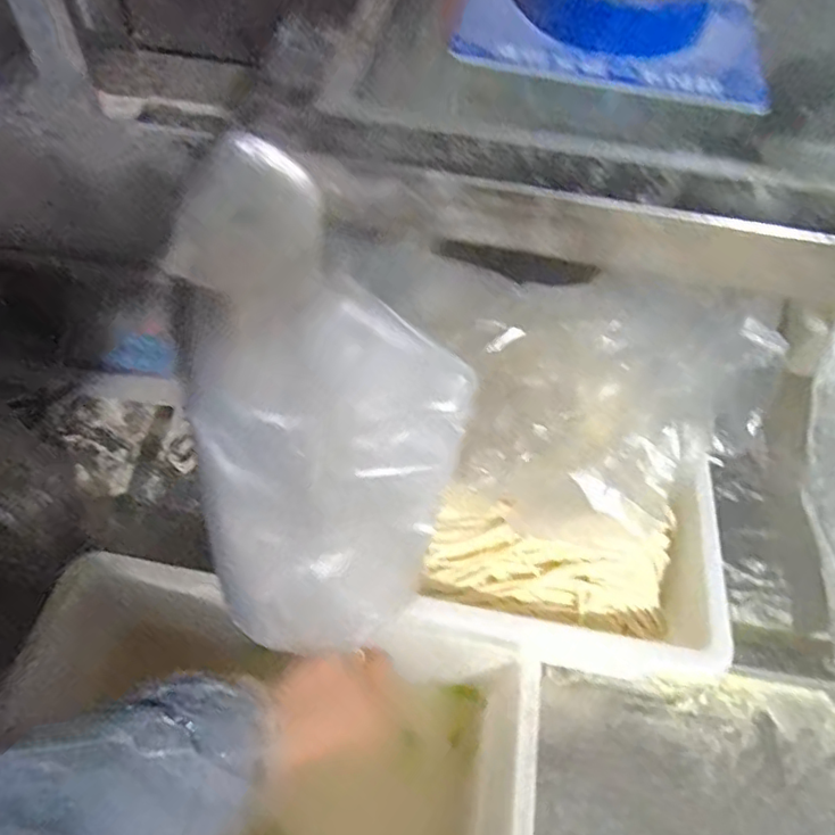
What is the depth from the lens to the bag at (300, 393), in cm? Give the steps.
Opposite edges: (245, 132), (330, 651)
Physical size across the line of sight ≈ 24.6 cm
Size in the image = sqrt((330 - 245)^2 + (651 - 132)^2) = 526 px
Focal length ≈ 650 px
Depth = focal length * physical size / size in the image = 650 * 24.6 / 526 = 30.4 cm
